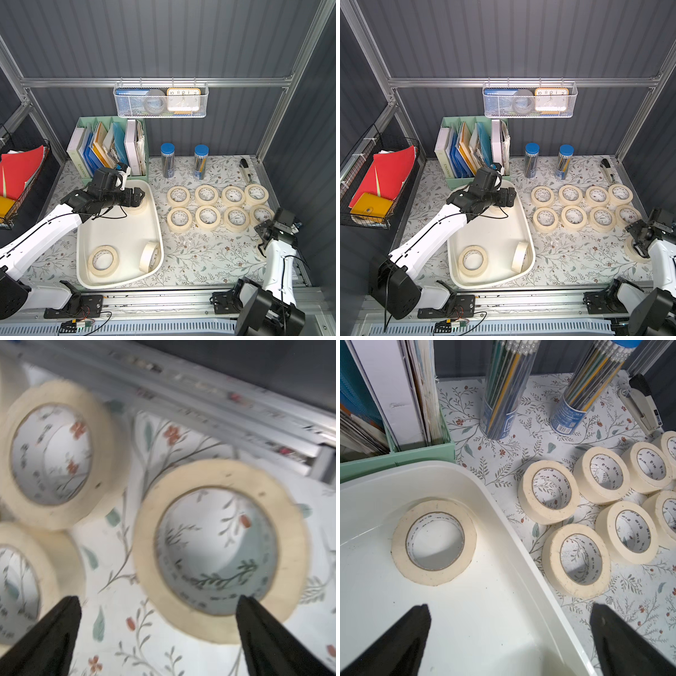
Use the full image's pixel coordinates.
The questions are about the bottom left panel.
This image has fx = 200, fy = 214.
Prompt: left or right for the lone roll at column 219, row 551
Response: Right

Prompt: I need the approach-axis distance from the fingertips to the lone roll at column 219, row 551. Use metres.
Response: 0.07 metres

